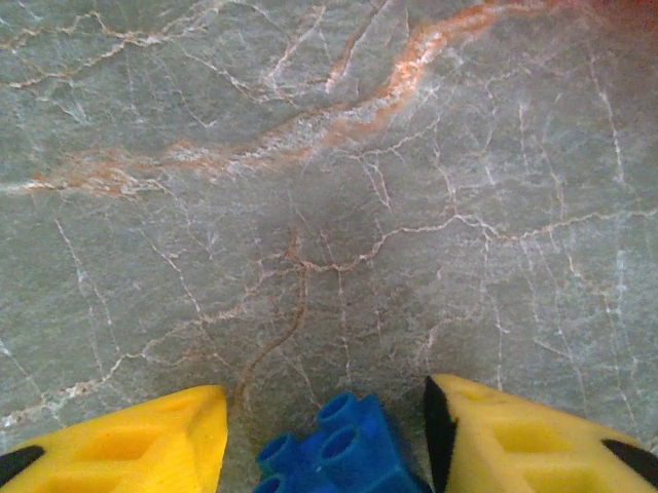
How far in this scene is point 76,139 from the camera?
92 millimetres

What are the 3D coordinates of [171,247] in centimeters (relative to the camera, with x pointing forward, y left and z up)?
(9.3, 3.5, 0.0)

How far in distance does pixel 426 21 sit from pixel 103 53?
0.07 meters

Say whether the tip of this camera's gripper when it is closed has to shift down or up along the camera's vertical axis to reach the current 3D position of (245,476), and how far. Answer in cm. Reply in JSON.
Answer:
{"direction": "down", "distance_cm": 1.9}

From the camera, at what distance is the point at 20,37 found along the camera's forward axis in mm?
91

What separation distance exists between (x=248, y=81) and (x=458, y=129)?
0.05 meters

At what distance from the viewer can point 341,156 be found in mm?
93

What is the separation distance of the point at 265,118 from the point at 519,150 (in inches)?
2.35

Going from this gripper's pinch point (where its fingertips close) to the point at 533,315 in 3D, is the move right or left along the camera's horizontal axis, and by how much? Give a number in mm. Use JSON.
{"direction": "right", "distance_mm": 48}

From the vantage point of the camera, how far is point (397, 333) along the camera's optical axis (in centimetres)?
9.5

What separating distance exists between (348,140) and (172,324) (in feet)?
0.19

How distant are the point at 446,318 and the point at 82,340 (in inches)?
3.34

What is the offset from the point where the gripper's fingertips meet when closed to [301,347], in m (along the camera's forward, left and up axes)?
(0.001, 0.006, 0.011)

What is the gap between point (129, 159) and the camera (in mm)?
92

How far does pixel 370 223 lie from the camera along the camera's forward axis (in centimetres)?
9.4

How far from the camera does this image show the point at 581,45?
0.09 metres

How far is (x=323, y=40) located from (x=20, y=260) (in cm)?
8.6

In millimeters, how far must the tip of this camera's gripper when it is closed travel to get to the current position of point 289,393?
9

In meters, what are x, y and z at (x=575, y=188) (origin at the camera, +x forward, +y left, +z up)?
(0.095, -0.059, 0.014)

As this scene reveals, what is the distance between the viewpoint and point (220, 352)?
0.09 m

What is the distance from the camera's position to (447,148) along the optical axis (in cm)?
9.4

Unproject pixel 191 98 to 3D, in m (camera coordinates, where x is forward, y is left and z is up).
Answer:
(0.092, 0.030, 0.034)
